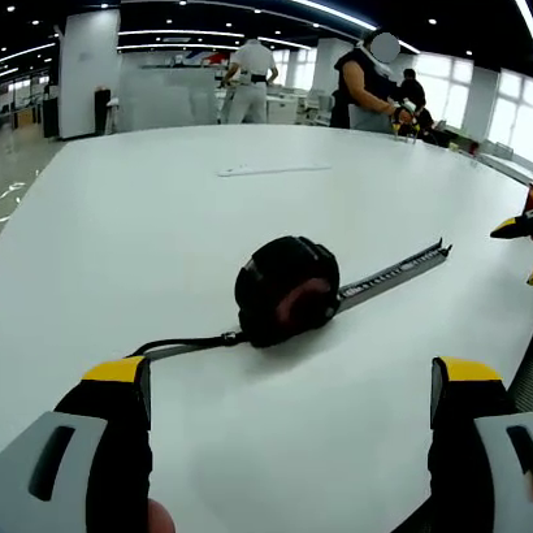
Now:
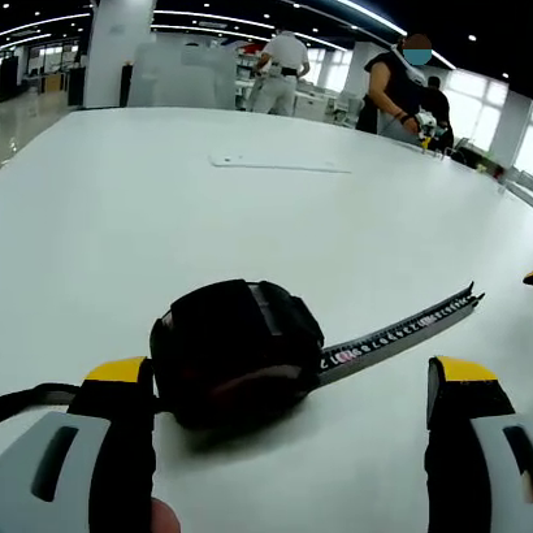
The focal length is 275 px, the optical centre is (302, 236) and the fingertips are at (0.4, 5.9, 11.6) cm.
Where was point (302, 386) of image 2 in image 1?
[331, 303]
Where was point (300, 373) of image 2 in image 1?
[330, 290]
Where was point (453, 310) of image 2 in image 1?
[427, 258]
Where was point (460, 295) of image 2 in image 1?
[432, 248]
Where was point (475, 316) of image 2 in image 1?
[447, 263]
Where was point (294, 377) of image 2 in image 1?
[325, 293]
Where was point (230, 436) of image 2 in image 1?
[281, 353]
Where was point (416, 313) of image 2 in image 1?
[398, 262]
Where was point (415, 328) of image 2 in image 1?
[399, 272]
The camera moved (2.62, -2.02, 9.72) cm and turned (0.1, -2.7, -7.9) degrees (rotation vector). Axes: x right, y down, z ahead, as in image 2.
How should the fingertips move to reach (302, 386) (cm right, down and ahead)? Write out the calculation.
In image 1: (331, 303)
Lens distortion: too large to triangulate
Depth ≈ 13.7 cm
Right of the camera ≈ 0.0 cm
Down from the camera ≈ 8.4 cm
From the fingertips = (right, down, depth) - fingertips = (0.0, 8.4, 13.7) - (0.4, 5.9, 11.6) = (-0.4, 2.5, 2.1) cm
Between the fingers? no
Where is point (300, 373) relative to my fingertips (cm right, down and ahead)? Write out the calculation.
In image 1: (330, 290)
Lens distortion: too large to triangulate
Depth ≈ 12.2 cm
Right of the camera ≈ -0.1 cm
Down from the camera ≈ 6.7 cm
From the fingertips = (right, down, depth) - fingertips = (-0.1, 6.7, 12.2) - (0.4, 5.9, 11.6) = (-0.5, 0.8, 0.6) cm
Between the fingers? maybe
